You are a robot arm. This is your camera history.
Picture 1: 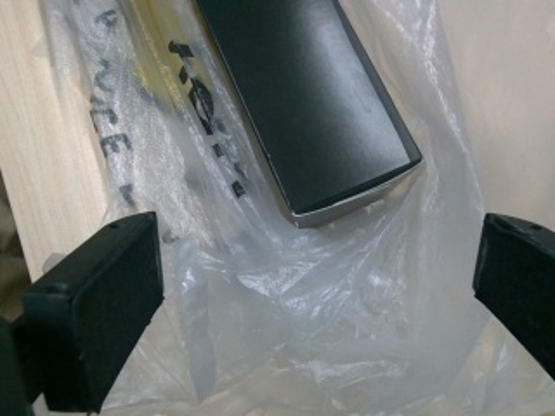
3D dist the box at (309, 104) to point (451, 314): 11.1 cm.
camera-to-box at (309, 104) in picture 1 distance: 13.2 cm.
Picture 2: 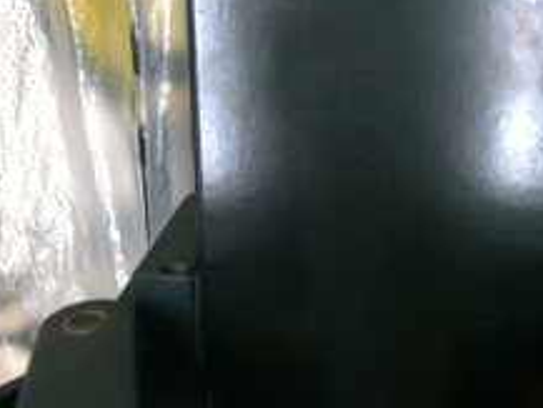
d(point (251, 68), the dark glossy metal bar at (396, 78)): 1.9 cm.
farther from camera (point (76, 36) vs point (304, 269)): Point (76, 36).
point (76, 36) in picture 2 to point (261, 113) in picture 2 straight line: 5.9 cm.
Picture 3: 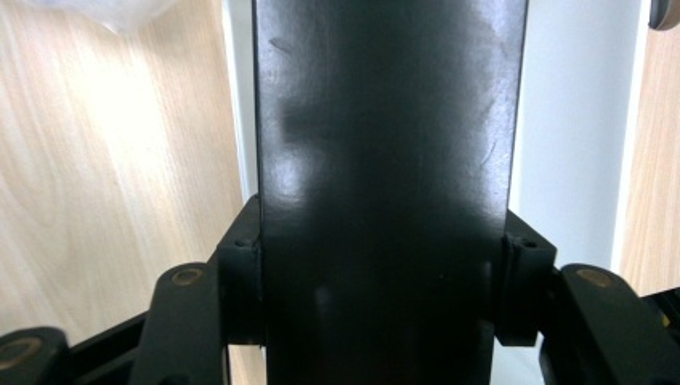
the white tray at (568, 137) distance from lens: 26.1 cm.
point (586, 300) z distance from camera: 6.3 cm.
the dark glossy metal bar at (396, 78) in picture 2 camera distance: 6.9 cm.
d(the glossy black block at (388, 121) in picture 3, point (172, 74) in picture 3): 19.0 cm.
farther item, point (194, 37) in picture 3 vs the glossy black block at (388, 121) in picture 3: Point (194, 37) in picture 3.
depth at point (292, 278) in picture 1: 16.5 cm.
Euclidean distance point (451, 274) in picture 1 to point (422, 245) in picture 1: 1.8 cm.
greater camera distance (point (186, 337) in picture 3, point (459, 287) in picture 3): Point (459, 287) in picture 3.
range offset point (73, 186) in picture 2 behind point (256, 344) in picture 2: 4.4 cm.
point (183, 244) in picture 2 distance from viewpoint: 8.4 cm.
